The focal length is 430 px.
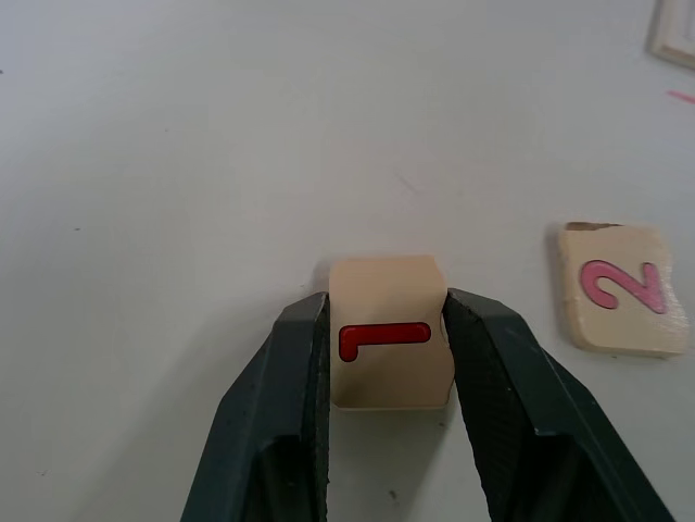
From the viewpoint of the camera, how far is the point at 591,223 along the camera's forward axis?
122mm

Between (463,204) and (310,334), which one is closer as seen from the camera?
(310,334)

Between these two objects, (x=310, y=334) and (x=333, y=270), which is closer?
(x=310, y=334)

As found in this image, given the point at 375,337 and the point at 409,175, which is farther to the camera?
the point at 409,175

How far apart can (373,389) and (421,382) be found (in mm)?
11

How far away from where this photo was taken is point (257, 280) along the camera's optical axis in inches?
4.40

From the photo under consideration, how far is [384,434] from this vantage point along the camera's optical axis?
96 mm

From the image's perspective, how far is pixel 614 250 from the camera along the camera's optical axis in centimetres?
11.7

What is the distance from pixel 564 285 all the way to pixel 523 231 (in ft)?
0.061

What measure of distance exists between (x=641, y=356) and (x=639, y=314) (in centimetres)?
1.0

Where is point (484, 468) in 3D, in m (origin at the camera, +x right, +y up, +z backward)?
(0.024, -0.037, -0.075)

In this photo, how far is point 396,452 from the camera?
0.308 ft

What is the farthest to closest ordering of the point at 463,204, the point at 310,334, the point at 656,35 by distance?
the point at 656,35
the point at 463,204
the point at 310,334

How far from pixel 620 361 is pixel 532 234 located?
39 mm

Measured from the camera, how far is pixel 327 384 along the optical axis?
0.279ft

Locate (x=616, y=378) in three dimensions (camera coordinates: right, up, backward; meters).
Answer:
(0.066, -0.029, -0.104)

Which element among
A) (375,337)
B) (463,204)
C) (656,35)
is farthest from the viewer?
(656,35)

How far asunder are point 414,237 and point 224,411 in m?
0.073

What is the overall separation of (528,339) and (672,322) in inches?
2.59

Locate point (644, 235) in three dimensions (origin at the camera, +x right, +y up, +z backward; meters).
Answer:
(0.084, 0.007, -0.120)

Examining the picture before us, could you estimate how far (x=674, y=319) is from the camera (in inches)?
4.34

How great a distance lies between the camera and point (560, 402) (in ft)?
0.200

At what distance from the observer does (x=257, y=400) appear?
6.2 cm
